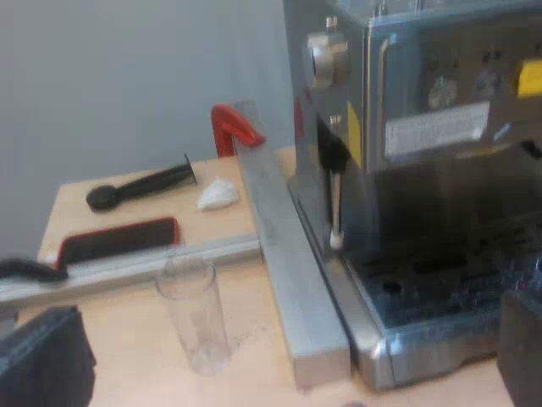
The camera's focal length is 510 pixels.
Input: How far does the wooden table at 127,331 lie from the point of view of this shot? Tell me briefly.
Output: Depth: 55.6 centimetres.
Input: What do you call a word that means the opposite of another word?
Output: An antonym
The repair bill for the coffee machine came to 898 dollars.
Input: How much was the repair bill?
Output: 898 dollars
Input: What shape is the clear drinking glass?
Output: A tall, tapered cylinder
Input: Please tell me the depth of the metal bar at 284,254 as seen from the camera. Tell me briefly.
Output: Approximately 55.2 centimetres.
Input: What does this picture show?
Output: It shows a metal coffee machine on a pale wooden surface with a clear glass and a few small items beside it.
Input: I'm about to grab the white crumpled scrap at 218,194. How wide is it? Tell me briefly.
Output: I'd estimate 4.9 centimetres.
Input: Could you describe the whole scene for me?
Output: A silvery coffee machine stands on the right of a pale wooden surface, next to metal bars that run across it. An empty clear glass stands in front, while a black scoop-like tool, a dark phone-like object with a red edge and a crumpled white scrap lie farther back. A red clamp-like piece sits on one of the bars, against a plain grey-blue wall.
